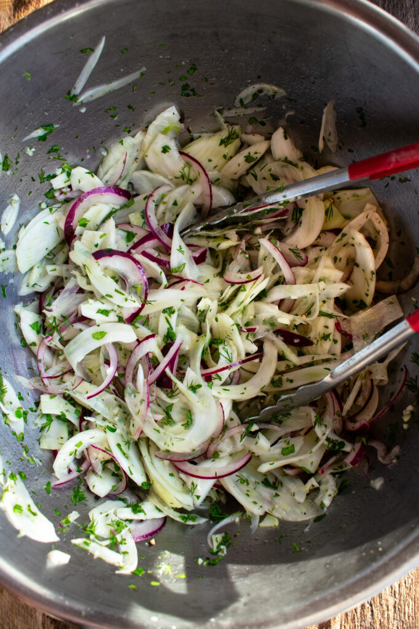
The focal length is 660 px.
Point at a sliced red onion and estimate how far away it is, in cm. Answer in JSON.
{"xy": [212, 469], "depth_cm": 45.8}
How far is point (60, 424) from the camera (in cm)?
48.1
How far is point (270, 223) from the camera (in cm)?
49.4
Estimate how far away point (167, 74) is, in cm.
47.4
